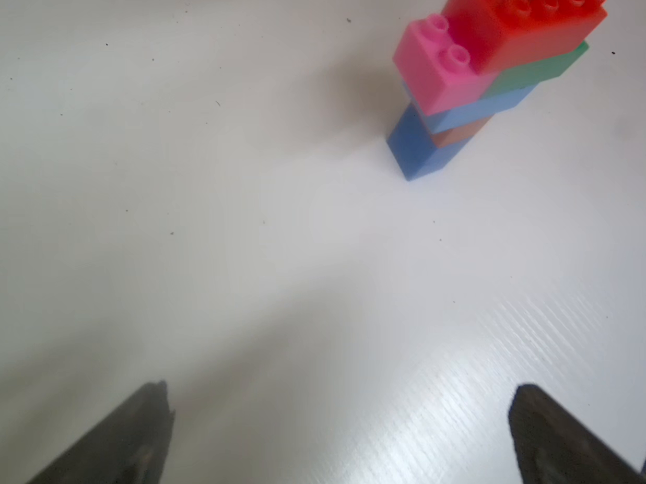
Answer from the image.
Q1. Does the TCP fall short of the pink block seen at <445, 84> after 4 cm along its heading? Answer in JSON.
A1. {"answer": true}

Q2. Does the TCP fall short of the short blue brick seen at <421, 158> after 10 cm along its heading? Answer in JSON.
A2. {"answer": true}

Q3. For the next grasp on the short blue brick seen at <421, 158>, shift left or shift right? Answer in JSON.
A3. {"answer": "right"}

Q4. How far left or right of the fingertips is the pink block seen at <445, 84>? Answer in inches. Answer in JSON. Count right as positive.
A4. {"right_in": 1.7}

